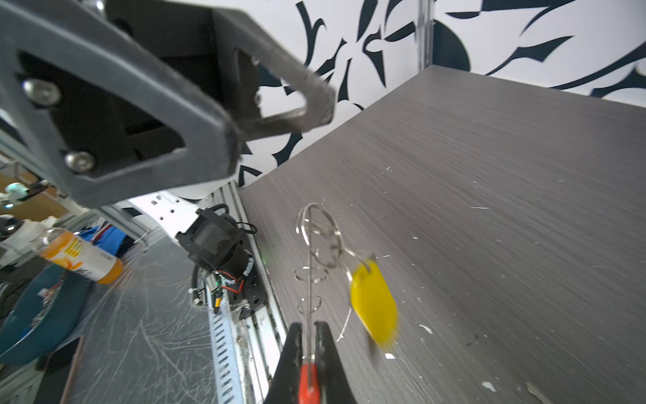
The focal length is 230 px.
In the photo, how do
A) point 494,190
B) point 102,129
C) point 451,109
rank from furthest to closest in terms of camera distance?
point 451,109, point 494,190, point 102,129

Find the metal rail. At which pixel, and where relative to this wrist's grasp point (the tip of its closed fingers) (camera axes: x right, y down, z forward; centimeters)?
(224, 336), offset (-14.6, 16.6, 30.1)

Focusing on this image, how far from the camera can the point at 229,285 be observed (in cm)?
43.5

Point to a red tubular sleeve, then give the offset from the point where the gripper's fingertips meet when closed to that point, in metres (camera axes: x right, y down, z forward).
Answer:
(308, 381), offset (0.001, 0.010, -0.012)

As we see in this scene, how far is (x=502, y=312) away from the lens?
288 mm

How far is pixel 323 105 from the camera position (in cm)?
10.6

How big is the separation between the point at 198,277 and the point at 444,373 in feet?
1.502

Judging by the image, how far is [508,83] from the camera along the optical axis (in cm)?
55.1

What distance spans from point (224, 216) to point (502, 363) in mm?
418

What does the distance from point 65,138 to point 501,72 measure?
831 millimetres

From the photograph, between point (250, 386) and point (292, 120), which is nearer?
point (292, 120)

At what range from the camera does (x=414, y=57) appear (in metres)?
0.751

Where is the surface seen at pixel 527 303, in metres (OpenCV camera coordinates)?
(0.277, 0.117, 0.286)

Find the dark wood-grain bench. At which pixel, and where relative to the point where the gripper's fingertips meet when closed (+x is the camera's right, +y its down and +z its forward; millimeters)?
(490, 175), offset (333, -99, 318)

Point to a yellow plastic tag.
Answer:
(373, 307)

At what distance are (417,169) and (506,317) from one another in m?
0.282

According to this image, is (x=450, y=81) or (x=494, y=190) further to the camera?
(x=450, y=81)

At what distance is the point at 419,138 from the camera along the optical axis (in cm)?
53.8

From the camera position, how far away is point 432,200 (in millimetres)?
422

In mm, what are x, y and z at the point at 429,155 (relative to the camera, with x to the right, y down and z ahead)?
(264, -100, 494)

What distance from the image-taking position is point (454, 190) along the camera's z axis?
1.375 feet
